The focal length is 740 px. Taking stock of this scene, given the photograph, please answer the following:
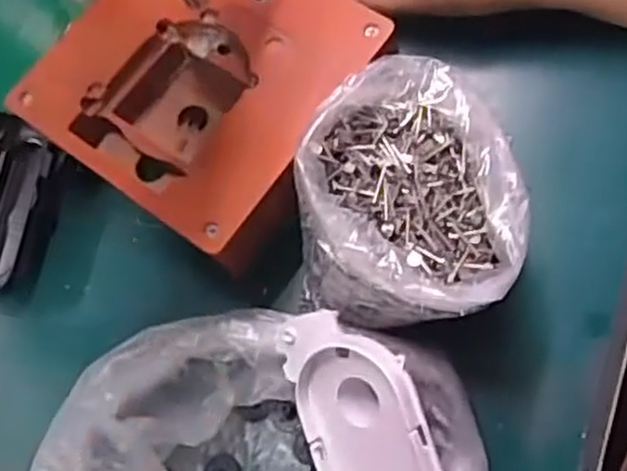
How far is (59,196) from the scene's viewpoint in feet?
1.46

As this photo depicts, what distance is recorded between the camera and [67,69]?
40.2cm

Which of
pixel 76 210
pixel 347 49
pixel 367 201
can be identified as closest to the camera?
pixel 367 201

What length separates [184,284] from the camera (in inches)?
18.14

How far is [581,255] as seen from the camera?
15.51 inches

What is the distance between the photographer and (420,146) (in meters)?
0.34

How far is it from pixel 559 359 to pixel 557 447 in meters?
0.04

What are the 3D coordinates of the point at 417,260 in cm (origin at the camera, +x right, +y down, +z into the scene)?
(4.5, 1.1, 32.0)

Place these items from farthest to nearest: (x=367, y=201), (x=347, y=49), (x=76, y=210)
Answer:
(x=76, y=210) > (x=347, y=49) > (x=367, y=201)

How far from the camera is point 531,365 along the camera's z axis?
379mm

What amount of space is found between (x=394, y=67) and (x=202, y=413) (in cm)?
19.7

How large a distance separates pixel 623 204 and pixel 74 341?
326 mm

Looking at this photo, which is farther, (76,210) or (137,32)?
(76,210)

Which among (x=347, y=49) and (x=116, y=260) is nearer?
(x=347, y=49)

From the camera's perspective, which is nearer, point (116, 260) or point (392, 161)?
point (392, 161)

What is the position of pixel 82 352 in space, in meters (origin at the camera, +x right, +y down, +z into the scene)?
(-0.132, 0.067, 0.455)

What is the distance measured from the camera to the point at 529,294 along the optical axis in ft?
1.30

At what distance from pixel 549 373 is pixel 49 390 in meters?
0.28

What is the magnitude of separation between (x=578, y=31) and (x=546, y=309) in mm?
168

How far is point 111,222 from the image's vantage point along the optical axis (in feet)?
1.47

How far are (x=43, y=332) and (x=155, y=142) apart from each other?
13.4 cm

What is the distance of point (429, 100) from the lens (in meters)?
0.34

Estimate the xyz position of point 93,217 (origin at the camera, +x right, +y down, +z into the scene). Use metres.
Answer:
(-0.126, -0.011, 0.449)
